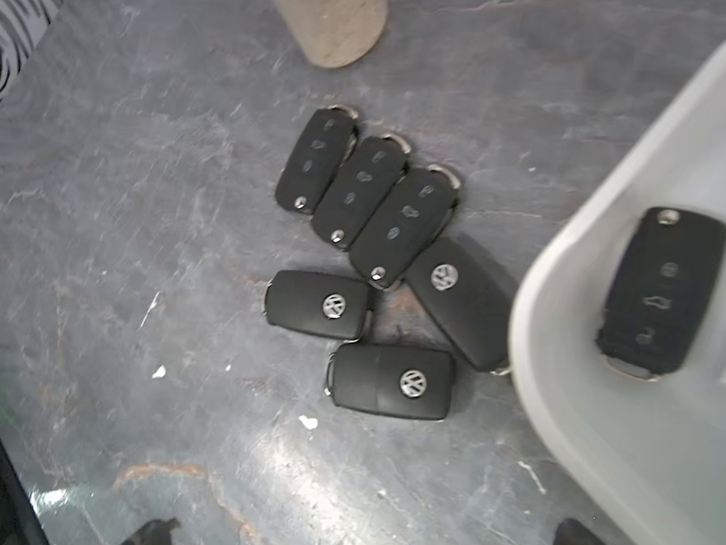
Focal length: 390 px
Would the gripper need to travel left to come in line with the black flip key, which stays still? True or false? False
To head to the black flip key, should the box located at column 693, row 502 move down or up in the image? up
Does steering the gripper right carry it away from the box located at column 693, row 502? True or false? False
Assess: does a 0.1 m forward motion of the gripper take the fingertips past the black flip key? True or false? True
